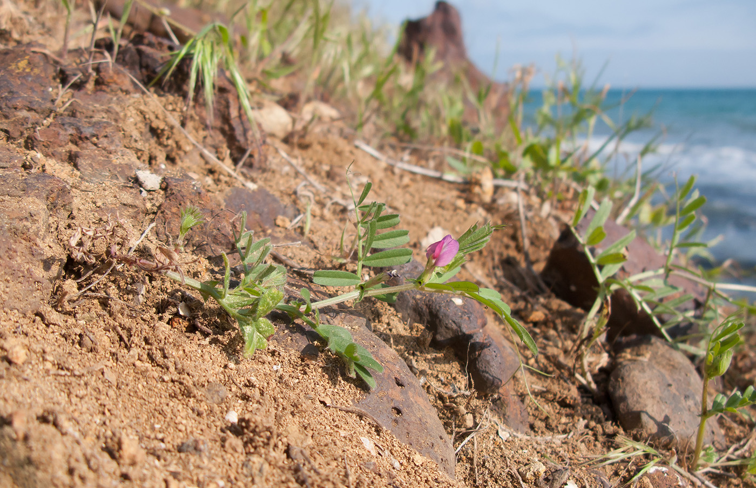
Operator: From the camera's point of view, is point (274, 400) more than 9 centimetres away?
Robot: yes
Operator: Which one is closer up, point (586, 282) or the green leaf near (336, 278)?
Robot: Pretty sure it's the green leaf near (336, 278).
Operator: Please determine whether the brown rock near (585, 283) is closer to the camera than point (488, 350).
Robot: no
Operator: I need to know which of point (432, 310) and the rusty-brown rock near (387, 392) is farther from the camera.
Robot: Looks like point (432, 310).
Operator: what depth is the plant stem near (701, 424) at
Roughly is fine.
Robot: Depth: 20 centimetres.
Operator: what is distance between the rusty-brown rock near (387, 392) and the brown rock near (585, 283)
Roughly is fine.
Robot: Close to 13 centimetres.
